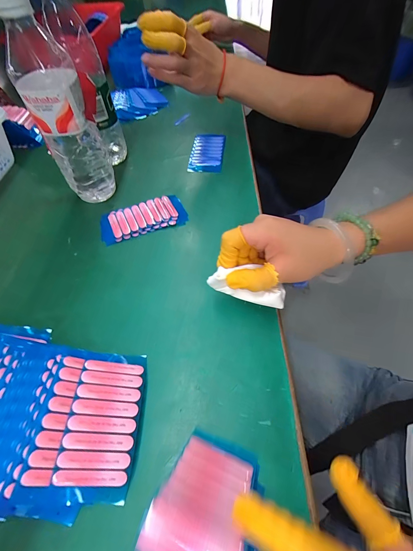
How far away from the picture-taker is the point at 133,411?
0.22 meters

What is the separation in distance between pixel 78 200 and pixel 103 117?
0.13 meters

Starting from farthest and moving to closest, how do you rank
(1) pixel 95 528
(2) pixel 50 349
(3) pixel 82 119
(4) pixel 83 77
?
(4) pixel 83 77, (3) pixel 82 119, (2) pixel 50 349, (1) pixel 95 528

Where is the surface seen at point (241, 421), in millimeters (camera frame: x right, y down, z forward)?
(30, 125, 227)

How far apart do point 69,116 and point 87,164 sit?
6.5 cm

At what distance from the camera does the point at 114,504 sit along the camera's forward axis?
0.20 metres

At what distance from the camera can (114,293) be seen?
311 millimetres

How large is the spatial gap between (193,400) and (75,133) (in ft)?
1.11

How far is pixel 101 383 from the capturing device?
0.747 feet

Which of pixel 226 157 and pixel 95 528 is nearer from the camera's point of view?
pixel 95 528

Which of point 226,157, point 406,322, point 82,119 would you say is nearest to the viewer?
point 82,119

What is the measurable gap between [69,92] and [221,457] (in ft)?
1.29

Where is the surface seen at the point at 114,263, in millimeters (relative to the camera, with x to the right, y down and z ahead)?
(-118, -16, 339)

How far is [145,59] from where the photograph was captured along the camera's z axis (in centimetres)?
36.6

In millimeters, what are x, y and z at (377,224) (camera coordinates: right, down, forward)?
(180, -54, 279)

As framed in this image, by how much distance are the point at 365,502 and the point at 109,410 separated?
0.619 feet

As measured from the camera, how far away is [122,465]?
0.20 metres

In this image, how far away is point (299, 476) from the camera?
0.659 feet

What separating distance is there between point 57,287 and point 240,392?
246mm

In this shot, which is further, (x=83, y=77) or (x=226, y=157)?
(x=226, y=157)

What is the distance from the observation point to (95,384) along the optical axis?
0.23 metres

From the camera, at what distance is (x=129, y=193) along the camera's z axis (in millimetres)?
431

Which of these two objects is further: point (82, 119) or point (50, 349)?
point (82, 119)
